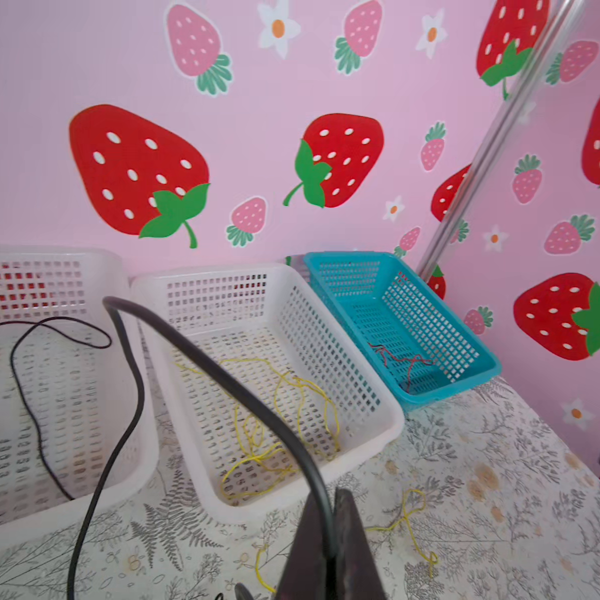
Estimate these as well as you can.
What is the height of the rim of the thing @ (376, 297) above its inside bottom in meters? 0.104 m
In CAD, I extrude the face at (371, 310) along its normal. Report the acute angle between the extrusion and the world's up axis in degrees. 3°
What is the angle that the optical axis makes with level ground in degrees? 36°
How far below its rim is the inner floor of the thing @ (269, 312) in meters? 0.101 m
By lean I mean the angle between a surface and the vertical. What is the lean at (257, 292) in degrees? 15°
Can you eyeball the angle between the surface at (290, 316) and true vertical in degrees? 14°
